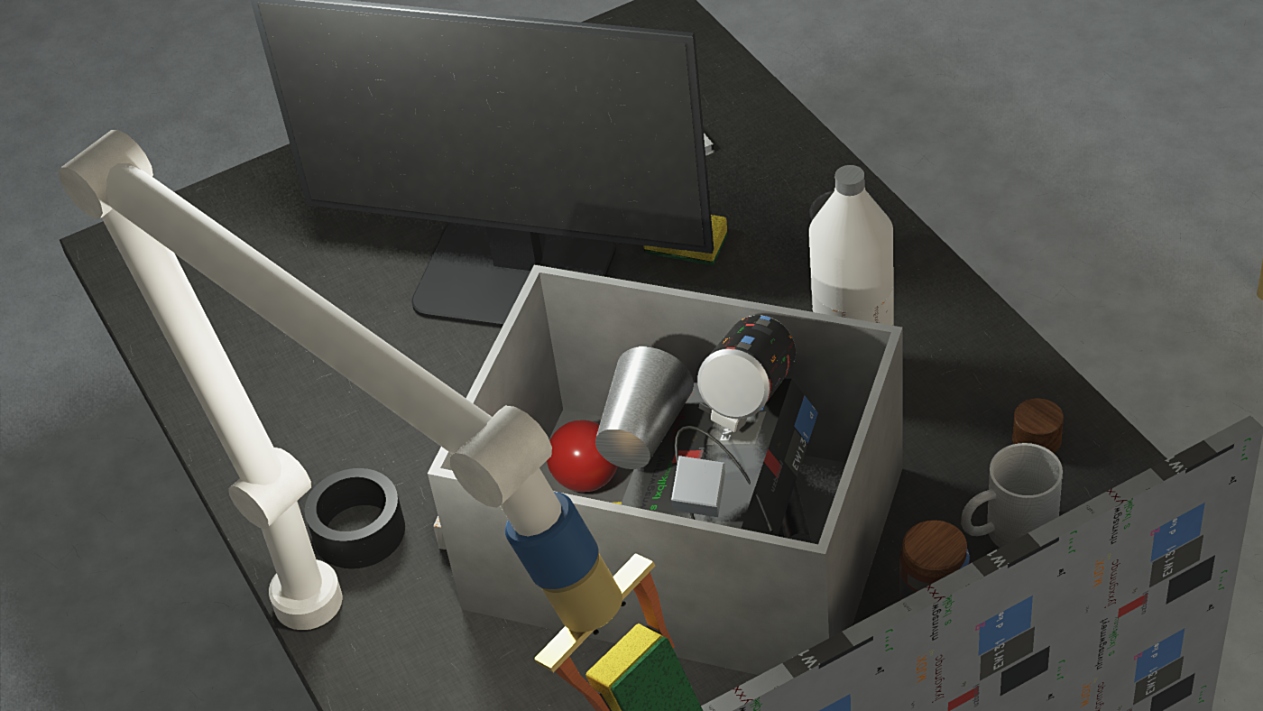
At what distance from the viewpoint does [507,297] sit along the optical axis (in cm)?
252.0

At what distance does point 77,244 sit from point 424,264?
1.502 ft

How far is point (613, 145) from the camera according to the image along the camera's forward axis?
2347 millimetres

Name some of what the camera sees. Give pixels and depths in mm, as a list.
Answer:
- cup (641,405): 2135 mm

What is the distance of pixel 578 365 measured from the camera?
233.1cm

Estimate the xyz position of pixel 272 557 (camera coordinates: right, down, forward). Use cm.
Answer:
(-36.7, 20.6, 215.8)

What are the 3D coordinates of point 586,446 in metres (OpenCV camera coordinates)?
(-0.048, 0.097, 2.254)

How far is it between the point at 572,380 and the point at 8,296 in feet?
5.16

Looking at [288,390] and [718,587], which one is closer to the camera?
[718,587]

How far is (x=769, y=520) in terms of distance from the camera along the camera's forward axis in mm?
2115

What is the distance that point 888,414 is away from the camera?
2.14 meters

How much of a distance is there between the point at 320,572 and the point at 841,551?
0.57 m

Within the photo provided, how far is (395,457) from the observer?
2.37m

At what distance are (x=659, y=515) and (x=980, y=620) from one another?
332 mm

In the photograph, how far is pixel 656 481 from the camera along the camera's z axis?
2.17 meters

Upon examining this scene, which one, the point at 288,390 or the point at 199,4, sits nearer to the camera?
the point at 288,390

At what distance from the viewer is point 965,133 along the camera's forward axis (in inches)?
142.87

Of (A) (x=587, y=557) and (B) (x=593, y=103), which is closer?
(A) (x=587, y=557)
